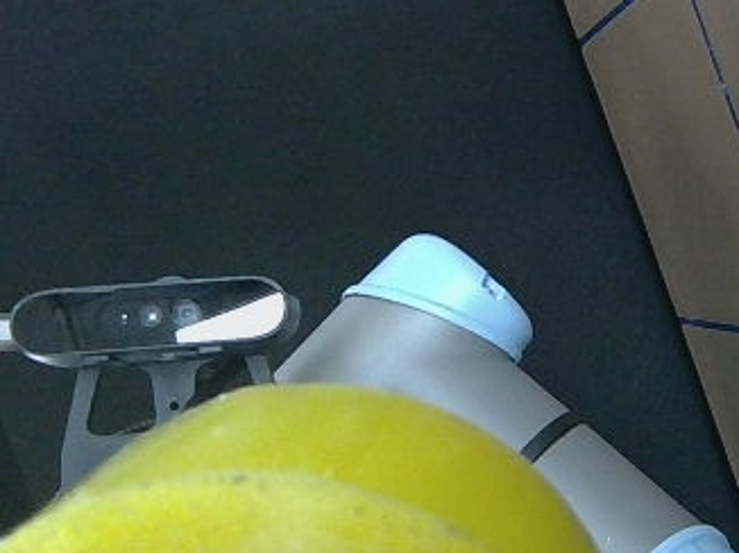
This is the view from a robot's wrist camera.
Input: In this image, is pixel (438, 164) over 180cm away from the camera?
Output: no
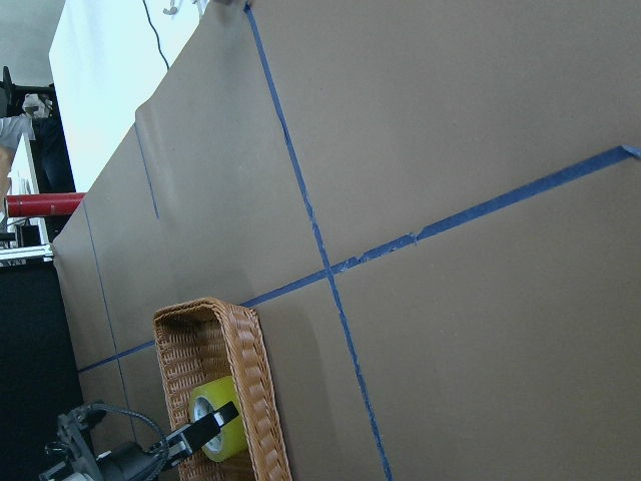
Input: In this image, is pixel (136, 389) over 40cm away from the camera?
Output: yes
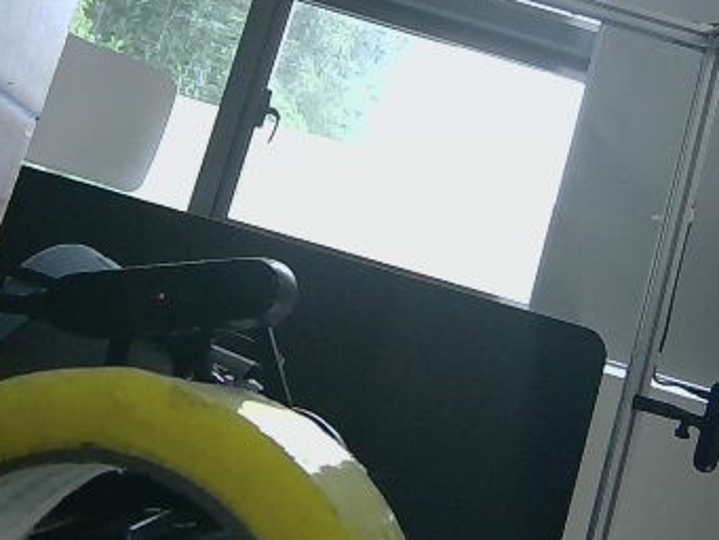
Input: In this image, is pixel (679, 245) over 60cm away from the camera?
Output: yes
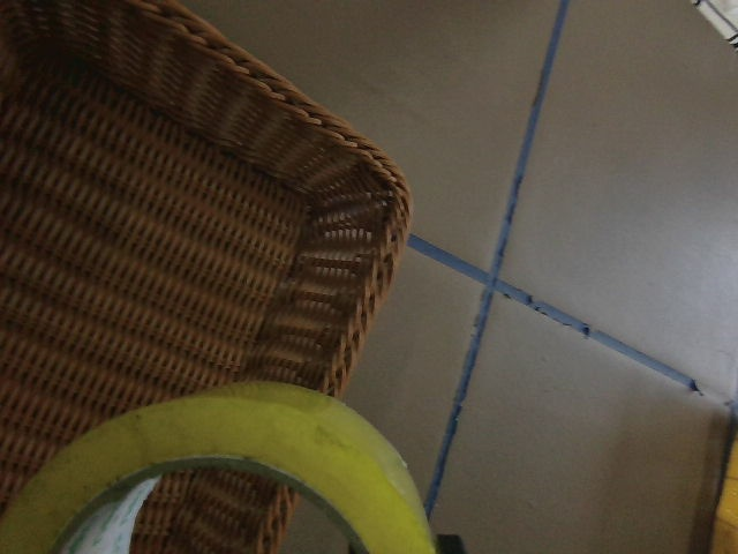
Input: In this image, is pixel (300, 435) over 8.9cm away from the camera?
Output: yes
